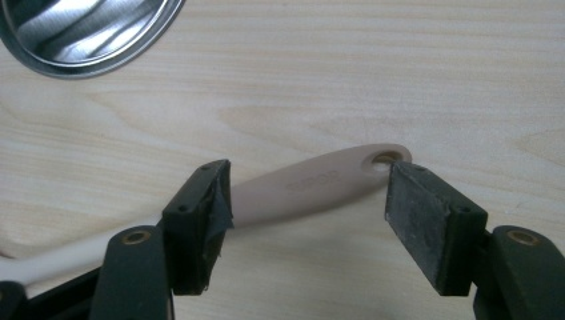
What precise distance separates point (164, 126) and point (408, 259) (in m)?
0.15

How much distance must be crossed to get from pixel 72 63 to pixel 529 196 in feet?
0.87

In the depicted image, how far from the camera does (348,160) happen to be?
141 mm

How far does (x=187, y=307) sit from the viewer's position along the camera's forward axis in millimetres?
159

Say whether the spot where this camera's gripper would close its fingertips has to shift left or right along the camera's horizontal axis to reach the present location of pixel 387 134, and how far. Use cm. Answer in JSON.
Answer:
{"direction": "right", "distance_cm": 4.5}

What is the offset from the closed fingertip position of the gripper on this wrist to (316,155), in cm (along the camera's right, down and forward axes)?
(0.9, -0.9, 4.1)

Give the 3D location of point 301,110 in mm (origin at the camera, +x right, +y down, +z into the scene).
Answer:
(11, -27, 157)

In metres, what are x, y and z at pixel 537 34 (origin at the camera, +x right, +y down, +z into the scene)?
(0.123, -0.061, 0.139)

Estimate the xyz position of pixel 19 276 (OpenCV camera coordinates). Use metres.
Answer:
(-0.164, 0.073, 0.180)

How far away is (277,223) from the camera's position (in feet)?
0.51

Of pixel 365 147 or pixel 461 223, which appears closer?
pixel 461 223

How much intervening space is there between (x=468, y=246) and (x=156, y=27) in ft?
0.62

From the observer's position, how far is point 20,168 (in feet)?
0.61

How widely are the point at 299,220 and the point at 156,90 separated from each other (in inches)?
4.50

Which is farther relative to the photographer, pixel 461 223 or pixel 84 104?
pixel 84 104

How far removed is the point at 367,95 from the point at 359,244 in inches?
3.03

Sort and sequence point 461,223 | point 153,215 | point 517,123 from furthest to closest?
point 153,215, point 517,123, point 461,223

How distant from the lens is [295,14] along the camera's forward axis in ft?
0.53

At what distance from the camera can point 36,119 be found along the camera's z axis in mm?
188

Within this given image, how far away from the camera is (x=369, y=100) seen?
0.15 meters

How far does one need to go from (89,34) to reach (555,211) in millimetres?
272

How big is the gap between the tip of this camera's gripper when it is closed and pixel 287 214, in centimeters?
4.3

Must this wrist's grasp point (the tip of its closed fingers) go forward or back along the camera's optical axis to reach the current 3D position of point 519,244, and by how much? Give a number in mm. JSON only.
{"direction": "back", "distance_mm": 51}

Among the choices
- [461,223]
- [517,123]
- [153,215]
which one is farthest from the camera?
[153,215]

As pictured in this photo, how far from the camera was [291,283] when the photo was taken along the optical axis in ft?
0.49

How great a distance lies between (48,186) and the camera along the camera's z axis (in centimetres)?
18.2
